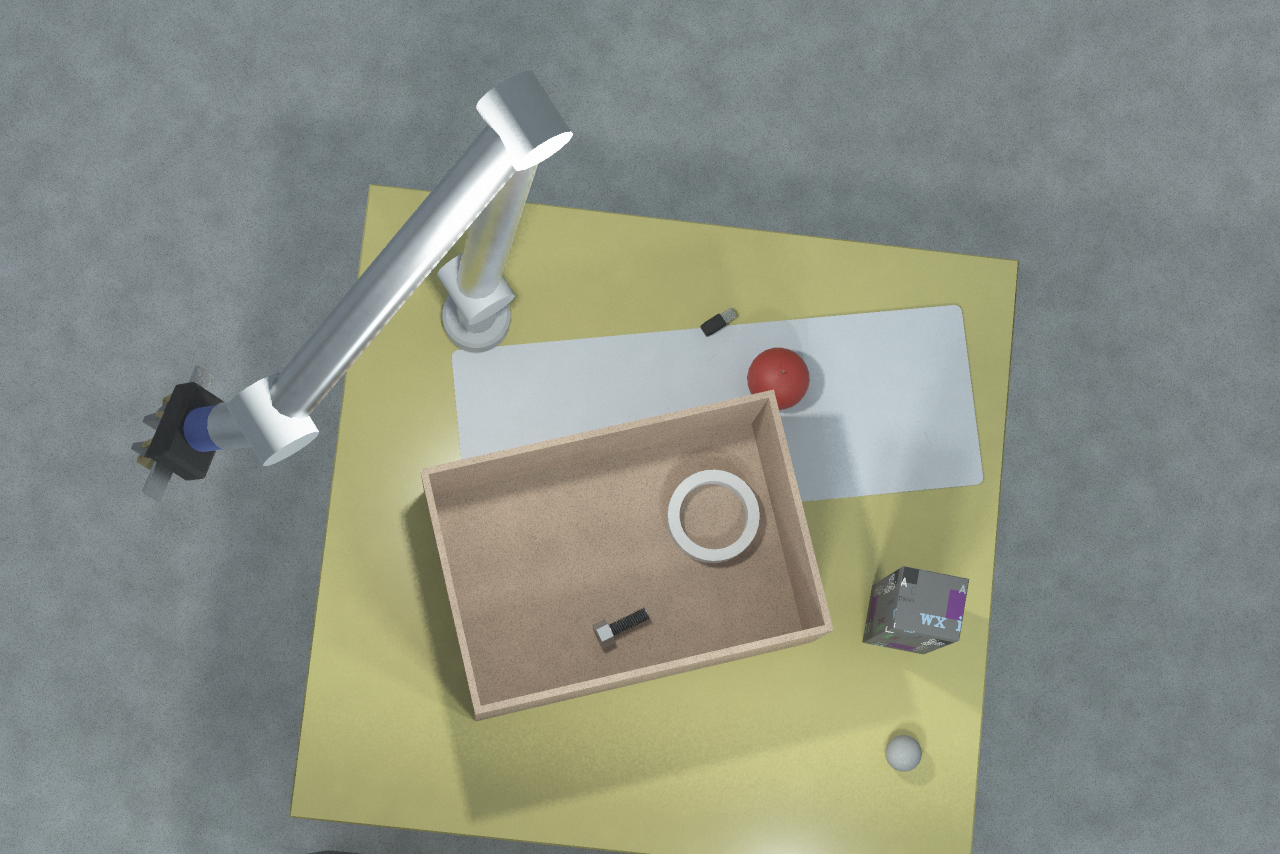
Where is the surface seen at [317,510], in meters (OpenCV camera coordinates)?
(-0.480, 0.124, 3.602)

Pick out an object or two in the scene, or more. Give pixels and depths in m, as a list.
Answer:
- bolt (618,627): 2.647 m
- plug (717,322): 2.717 m

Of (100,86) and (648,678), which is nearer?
(648,678)

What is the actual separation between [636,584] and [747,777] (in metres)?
0.244

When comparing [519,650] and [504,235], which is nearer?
[504,235]

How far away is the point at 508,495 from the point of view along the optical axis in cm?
268.1

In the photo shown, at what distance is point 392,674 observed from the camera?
264.6 cm

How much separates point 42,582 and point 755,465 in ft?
4.377

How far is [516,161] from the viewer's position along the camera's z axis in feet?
6.624

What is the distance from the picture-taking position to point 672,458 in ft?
8.855

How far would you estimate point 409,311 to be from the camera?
271.3cm

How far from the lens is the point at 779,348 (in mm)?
2683

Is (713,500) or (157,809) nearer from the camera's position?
(713,500)

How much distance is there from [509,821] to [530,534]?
0.314 meters

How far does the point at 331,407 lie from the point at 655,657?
111.5 centimetres

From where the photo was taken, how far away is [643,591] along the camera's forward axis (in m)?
2.673

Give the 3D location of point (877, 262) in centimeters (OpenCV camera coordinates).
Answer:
(27.0, -18.7, 275.6)

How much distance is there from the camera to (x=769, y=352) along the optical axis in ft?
8.777
